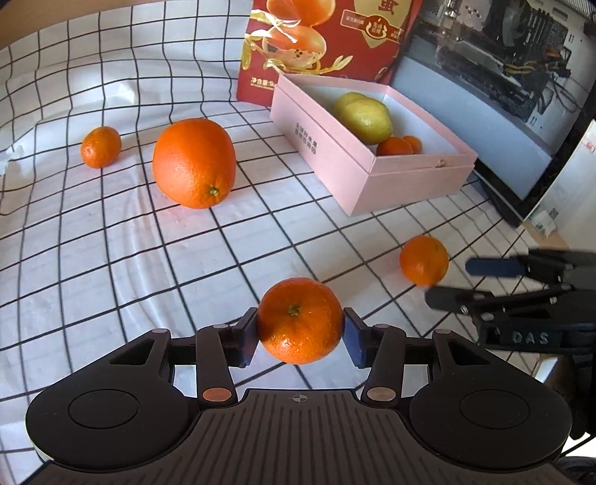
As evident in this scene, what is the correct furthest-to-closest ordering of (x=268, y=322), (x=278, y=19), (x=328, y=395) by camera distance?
(x=278, y=19), (x=268, y=322), (x=328, y=395)

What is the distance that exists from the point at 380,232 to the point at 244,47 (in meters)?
0.308

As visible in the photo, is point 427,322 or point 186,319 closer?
point 186,319

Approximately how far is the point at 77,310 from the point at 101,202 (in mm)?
110

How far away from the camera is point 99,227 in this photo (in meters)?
0.192

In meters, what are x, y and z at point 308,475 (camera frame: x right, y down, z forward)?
(0.002, 0.041, 0.037)

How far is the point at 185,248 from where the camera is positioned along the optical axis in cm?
20.0

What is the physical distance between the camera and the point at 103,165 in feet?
0.749

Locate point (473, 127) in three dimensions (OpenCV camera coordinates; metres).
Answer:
(0.268, -0.183, 0.337)

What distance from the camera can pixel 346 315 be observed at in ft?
0.419

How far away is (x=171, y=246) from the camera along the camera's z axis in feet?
0.650

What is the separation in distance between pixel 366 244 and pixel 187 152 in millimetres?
166

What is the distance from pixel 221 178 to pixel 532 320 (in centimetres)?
22.3

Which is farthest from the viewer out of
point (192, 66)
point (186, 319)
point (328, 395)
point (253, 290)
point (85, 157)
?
point (192, 66)

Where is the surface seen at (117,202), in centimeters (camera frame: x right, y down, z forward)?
(-16.4, -4.0, 21.2)

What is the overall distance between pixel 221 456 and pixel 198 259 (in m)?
0.170

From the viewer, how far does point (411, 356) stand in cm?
8.5

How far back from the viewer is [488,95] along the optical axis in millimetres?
339

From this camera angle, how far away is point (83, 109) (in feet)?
0.749

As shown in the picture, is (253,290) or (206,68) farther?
(206,68)

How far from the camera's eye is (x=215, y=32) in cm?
30.9

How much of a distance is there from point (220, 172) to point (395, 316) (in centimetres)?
17.1
